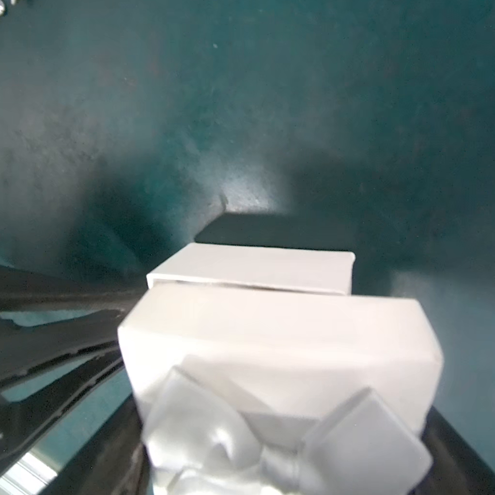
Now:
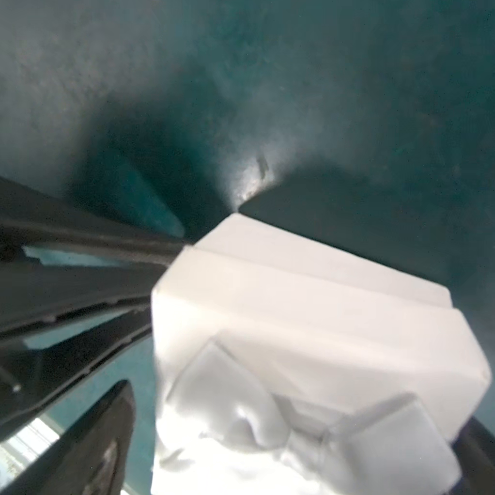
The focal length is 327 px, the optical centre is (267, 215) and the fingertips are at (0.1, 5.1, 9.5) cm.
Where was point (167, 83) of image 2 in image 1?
[145, 144]
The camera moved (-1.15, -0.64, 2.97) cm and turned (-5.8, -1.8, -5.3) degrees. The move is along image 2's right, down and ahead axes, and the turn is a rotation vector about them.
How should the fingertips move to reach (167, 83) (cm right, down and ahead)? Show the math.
In image 1: (145, 144)
Lens distortion: small, but non-square pixels can throw off triangulation
Estimated depth ≈ 11.0 cm
Right of the camera ≈ -3.4 cm
Down from the camera ≈ -4.2 cm
Offset = (right, down, depth) - fingertips = (-3.4, -4.2, 11.0) - (0.1, 5.1, 9.5) = (-3.5, -9.3, 1.5) cm
Between the fingers? no
